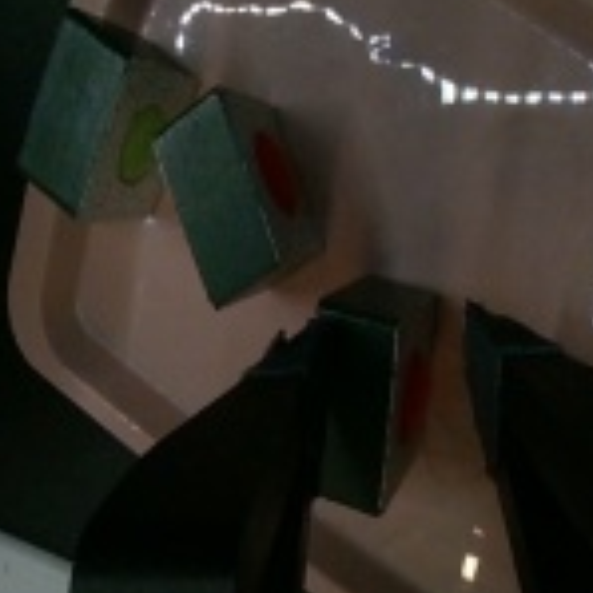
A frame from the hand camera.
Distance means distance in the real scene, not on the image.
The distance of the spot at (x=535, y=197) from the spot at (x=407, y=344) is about 5.1 centimetres.
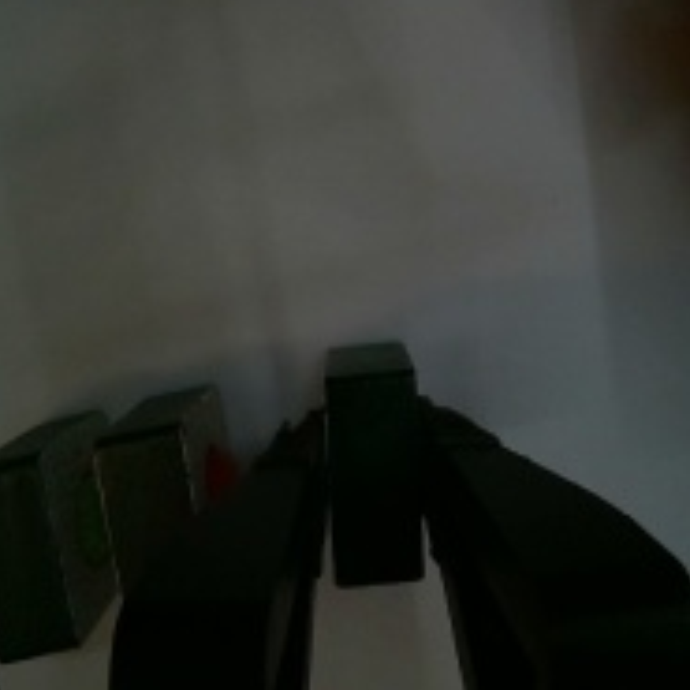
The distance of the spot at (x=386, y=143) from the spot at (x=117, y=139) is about 7.7 centimetres.
